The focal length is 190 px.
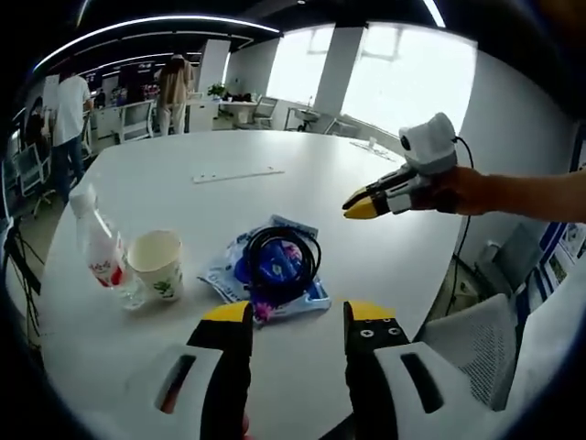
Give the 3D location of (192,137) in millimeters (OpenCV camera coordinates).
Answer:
(-519, -398, 784)

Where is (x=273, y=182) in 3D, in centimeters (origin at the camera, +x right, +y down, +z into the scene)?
(-7.2, -10.1, 53.9)

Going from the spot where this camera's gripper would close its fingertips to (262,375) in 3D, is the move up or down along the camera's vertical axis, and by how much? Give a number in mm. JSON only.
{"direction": "down", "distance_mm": 128}

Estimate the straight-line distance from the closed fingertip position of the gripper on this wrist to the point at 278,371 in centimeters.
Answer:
13.7

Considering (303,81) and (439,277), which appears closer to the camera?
(439,277)

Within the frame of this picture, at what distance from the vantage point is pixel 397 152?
213.7 cm

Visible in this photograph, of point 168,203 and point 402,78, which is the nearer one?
point 168,203

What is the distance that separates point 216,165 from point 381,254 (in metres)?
0.534

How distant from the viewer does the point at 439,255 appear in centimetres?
43.3

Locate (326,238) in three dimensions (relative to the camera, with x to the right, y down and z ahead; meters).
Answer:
(0.057, 0.041, 0.392)

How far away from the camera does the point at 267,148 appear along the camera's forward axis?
80.8cm

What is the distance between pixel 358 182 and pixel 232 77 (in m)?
6.281

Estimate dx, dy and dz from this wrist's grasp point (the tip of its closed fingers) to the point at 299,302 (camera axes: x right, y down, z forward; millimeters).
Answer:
(4, 56, 103)

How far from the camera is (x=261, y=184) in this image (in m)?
0.515

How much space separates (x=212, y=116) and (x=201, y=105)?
0.940ft

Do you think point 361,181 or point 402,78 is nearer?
point 361,181

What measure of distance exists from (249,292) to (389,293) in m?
0.239

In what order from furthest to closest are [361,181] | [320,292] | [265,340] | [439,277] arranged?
1. [361,181]
2. [439,277]
3. [320,292]
4. [265,340]

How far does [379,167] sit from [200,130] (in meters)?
2.777

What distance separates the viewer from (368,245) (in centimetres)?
40.3

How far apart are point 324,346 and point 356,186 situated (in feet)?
1.853

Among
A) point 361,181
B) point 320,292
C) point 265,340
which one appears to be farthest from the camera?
point 361,181

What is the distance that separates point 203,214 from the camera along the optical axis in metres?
0.364

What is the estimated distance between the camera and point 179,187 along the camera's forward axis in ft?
1.387

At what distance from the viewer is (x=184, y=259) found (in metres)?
0.266

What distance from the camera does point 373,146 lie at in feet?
5.281

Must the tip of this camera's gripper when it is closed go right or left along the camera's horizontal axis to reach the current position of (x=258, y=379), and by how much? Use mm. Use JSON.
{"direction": "left", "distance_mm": 43}
